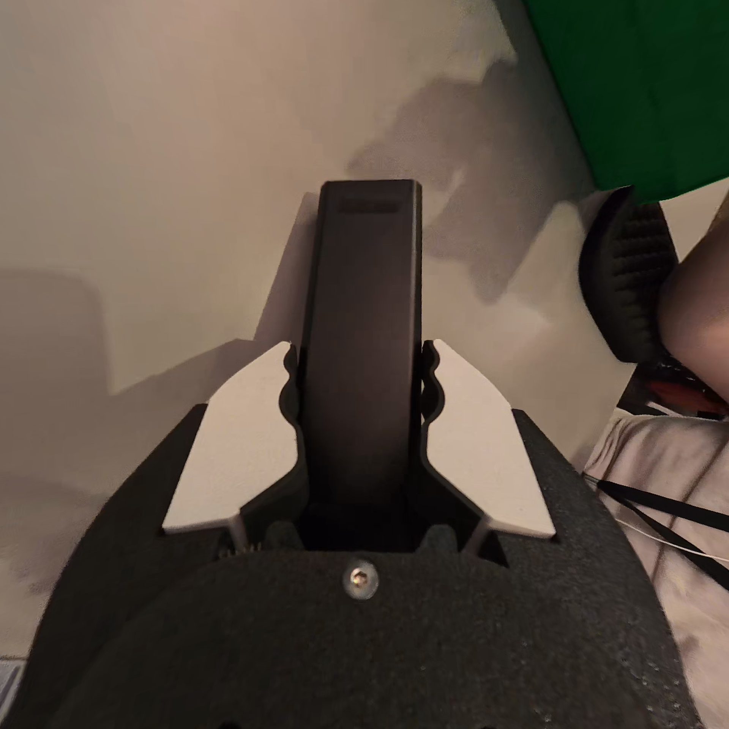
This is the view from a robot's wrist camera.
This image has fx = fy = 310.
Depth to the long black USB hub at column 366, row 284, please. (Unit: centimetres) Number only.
12.9
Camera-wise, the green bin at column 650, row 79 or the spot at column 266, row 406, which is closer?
spot at column 266, row 406
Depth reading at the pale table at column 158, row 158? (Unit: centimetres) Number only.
13.4
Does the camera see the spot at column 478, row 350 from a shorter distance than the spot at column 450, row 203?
no
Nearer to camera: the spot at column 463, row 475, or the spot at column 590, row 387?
spot at column 463, row 475
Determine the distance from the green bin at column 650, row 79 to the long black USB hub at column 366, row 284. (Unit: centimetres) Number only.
24.8
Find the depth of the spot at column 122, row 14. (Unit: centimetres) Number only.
12.1
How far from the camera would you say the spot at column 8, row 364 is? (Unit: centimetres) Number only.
12.2
